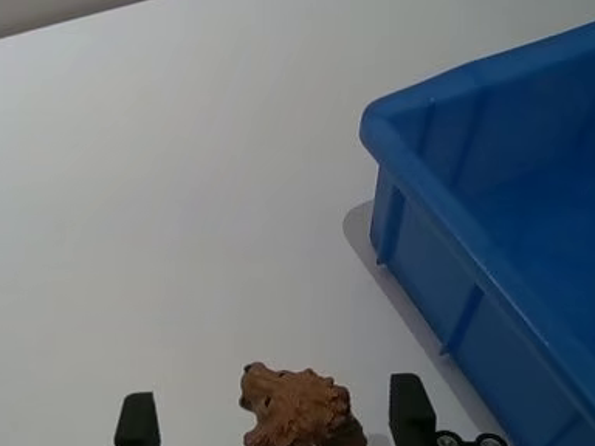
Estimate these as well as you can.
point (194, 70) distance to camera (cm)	33.4
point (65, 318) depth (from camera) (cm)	23.7
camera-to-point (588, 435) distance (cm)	16.8
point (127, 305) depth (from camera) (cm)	24.3
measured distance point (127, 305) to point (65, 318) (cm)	2.5
